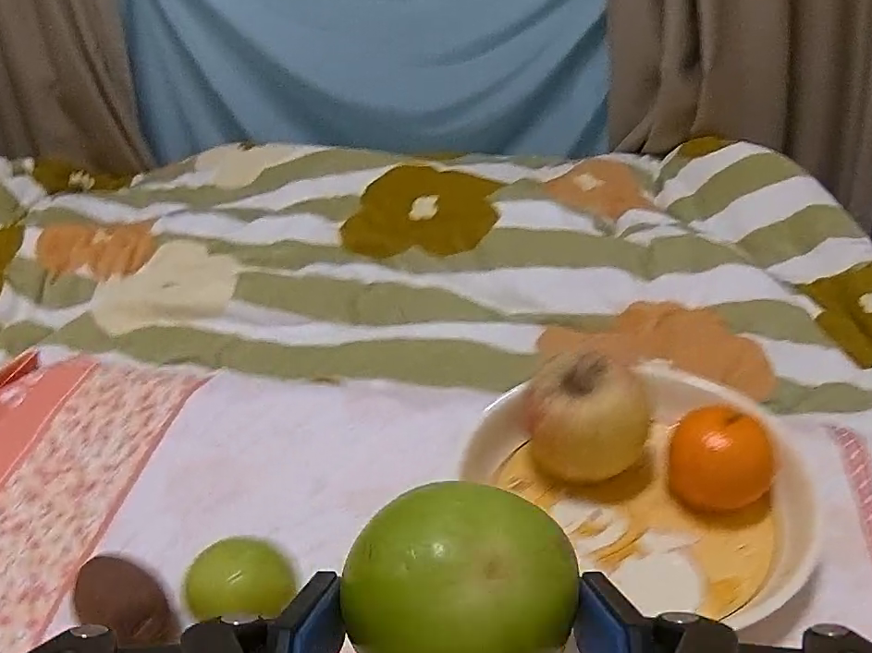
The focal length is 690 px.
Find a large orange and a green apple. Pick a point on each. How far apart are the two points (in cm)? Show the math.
Large orange: pixel (718, 461), depth ≈ 34.0 cm
Green apple: pixel (461, 582), depth ≈ 12.0 cm
Difference in the image plane ≈ 13.6 cm
Depth difference = 34.0 − 12.0 = 22.0 cm
Distance = √(difference in the image plane² + depth difference²) = √(13.6² + 22.0²) = 25.9 cm
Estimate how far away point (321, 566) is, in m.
0.35
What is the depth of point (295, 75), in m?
1.44
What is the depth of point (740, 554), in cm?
33.7
